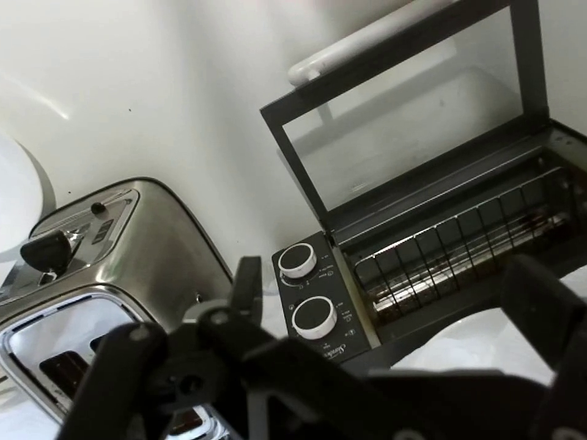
the point at x=148, y=93 camera depth: 46.2 cm
more distant: the point at x=74, y=413 or the point at x=387, y=35: The point at x=387, y=35
distance from the point at x=564, y=250 to the point at x=430, y=170: 17.0 cm
the point at x=132, y=81 z-depth: 45.6 cm
measured depth of the point at x=430, y=170: 50.5 cm
the point at x=244, y=347 depth from viewpoint: 10.3 cm
